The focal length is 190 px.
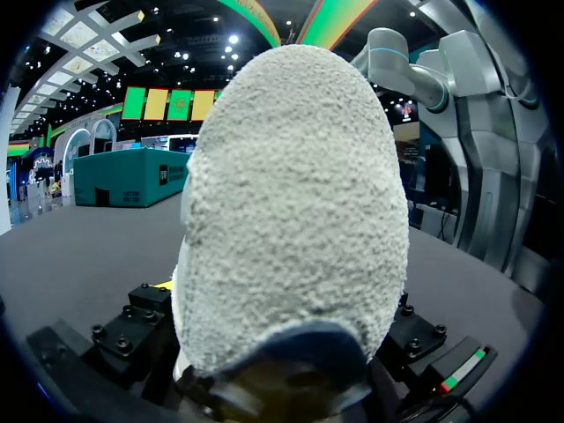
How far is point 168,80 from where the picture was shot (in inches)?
151.01

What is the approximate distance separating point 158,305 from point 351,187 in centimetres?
8.7

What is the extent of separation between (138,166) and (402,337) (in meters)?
0.483

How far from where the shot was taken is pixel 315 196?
0.158 feet

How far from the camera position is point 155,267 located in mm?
154

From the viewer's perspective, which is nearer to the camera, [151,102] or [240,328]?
[240,328]

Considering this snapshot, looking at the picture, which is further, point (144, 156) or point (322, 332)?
point (144, 156)

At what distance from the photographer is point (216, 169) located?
0.051 metres

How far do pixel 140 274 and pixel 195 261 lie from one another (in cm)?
14.5

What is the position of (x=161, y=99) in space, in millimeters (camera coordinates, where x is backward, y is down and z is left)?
(-3941, -3184, 3239)

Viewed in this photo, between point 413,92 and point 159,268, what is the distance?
0.690 metres

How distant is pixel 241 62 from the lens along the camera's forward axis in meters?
4.282

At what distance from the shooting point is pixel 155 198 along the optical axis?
0.410 metres

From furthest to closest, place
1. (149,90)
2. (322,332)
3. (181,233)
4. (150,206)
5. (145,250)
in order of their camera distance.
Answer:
(149,90), (150,206), (181,233), (145,250), (322,332)

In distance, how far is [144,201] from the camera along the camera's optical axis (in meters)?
0.358

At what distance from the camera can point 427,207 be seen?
875mm

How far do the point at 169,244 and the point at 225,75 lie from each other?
596.5 cm

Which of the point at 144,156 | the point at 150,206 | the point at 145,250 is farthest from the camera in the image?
the point at 150,206

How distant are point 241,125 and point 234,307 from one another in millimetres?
52

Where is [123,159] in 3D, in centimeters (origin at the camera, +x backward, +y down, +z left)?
(-32.1, -11.9, 35.4)

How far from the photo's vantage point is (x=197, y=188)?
50mm

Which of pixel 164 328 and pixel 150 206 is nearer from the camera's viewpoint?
pixel 164 328

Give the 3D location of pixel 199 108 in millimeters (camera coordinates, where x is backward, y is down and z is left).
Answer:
(-4465, -2884, 2134)
